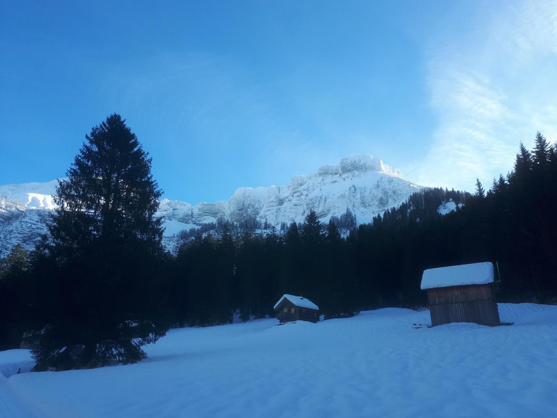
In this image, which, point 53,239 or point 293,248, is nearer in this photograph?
point 53,239

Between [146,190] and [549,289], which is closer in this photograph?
[146,190]

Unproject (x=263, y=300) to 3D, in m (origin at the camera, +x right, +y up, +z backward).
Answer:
(-2.12, -12.80, -47.72)

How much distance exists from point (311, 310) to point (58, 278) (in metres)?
27.5

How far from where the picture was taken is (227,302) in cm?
4422

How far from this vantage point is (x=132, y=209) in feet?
52.6

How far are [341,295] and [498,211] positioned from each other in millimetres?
19439

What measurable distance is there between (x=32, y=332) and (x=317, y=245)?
3401 centimetres

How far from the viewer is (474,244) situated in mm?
38906

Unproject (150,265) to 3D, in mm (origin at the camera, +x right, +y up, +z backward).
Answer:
(-5765, -2535, -15328)

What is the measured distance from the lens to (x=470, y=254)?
39594 millimetres

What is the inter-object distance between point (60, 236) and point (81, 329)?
13.1 ft

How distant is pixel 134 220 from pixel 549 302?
36.4 metres

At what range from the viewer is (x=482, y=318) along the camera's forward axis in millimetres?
22016

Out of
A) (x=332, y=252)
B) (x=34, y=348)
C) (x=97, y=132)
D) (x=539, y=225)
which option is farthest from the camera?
(x=332, y=252)

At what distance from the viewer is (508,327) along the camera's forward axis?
60.3 ft

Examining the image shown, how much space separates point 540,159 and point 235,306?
40148 mm

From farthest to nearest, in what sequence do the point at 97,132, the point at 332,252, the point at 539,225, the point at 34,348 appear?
1. the point at 332,252
2. the point at 539,225
3. the point at 97,132
4. the point at 34,348

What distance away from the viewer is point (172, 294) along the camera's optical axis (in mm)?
46719

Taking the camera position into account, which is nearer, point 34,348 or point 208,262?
point 34,348

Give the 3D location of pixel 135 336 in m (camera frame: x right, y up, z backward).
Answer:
(-5.97, -5.34, -14.26)

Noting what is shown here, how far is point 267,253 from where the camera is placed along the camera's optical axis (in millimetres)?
49312

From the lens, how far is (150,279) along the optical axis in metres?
15.0
